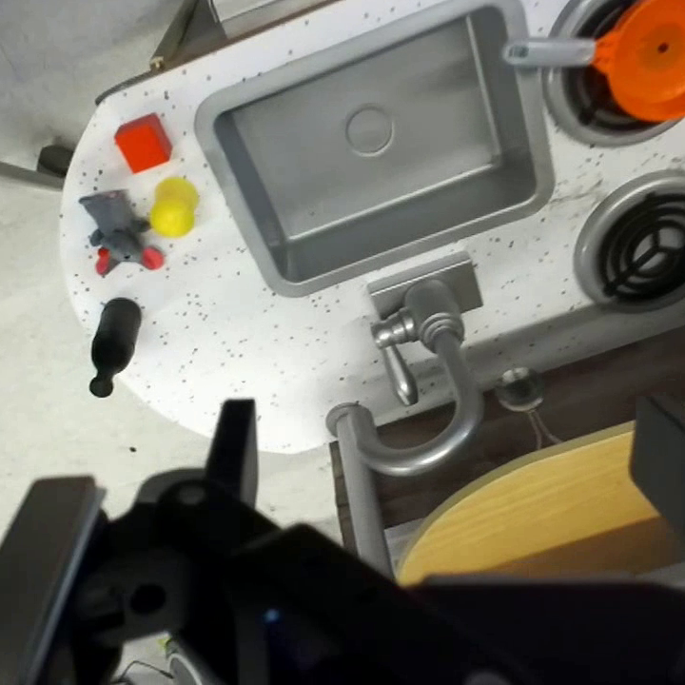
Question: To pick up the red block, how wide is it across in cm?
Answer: About 3.5 cm

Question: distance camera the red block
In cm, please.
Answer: About 49.1 cm

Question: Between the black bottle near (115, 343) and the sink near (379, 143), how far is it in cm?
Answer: About 27.8 cm

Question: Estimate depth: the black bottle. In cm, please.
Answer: About 54.0 cm

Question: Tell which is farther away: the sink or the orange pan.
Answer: The sink

